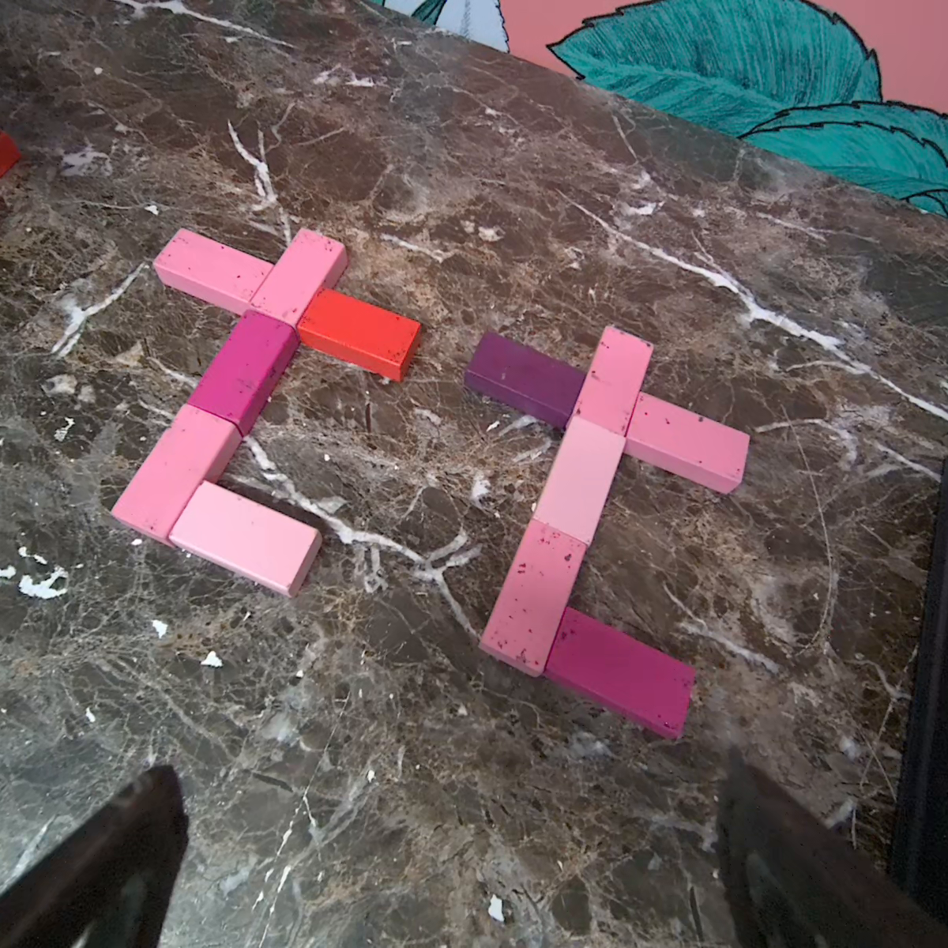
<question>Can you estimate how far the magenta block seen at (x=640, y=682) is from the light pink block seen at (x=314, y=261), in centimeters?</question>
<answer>around 26.2 cm</answer>
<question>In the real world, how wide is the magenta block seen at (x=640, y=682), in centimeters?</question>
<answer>around 3.0 cm</answer>
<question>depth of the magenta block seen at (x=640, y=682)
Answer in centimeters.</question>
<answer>around 22.8 cm</answer>
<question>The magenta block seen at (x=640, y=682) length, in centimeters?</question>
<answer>around 6.1 cm</answer>
